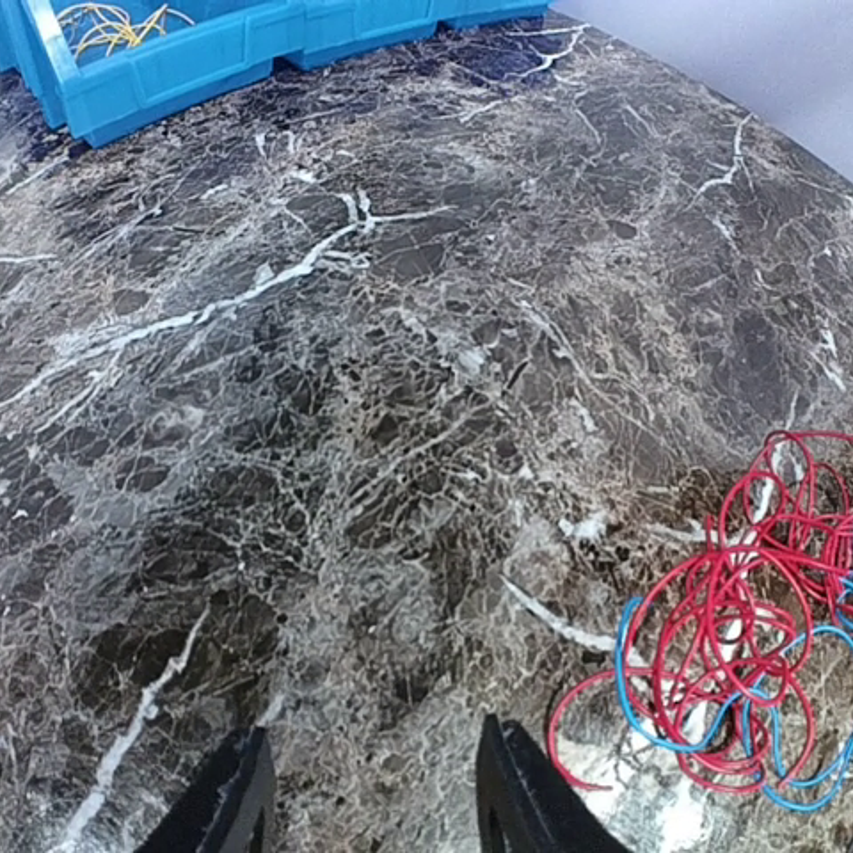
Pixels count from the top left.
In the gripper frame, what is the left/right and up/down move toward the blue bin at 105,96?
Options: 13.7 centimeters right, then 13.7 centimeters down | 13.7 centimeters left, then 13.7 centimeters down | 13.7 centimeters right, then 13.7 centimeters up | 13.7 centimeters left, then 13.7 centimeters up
13.7 centimeters left, then 13.7 centimeters up
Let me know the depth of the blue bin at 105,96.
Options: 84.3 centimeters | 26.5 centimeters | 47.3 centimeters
26.5 centimeters
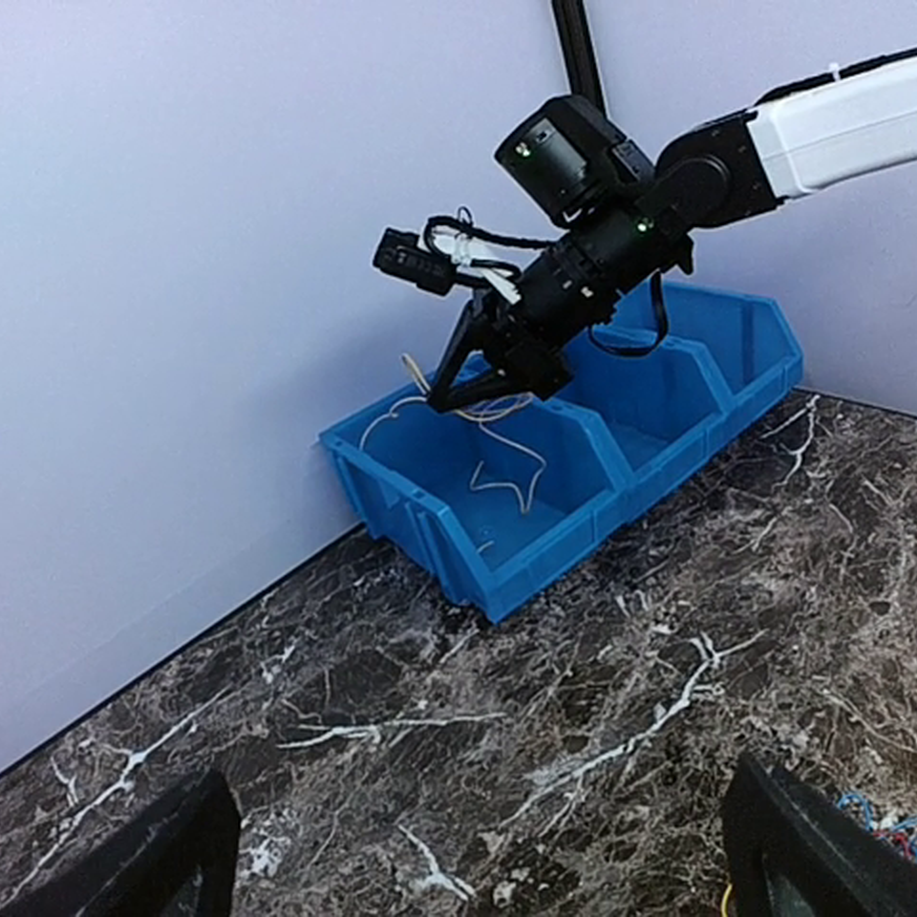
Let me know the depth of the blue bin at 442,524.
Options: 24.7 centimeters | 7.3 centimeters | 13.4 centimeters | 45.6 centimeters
45.6 centimeters
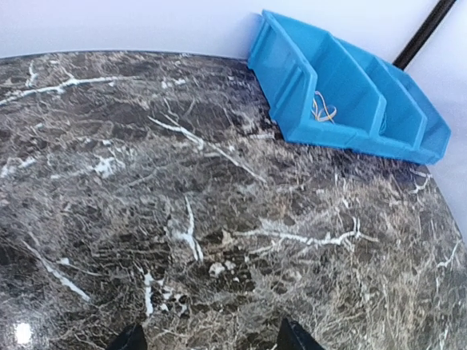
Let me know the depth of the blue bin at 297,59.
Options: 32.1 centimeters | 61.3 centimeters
32.1 centimeters
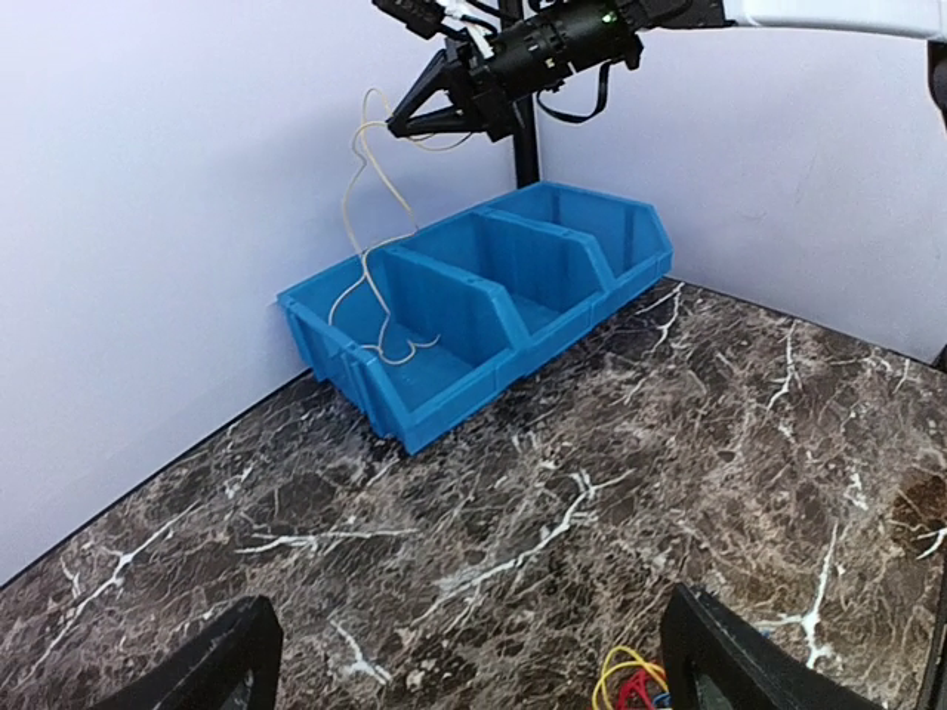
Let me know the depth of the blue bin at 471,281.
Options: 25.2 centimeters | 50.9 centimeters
50.9 centimeters
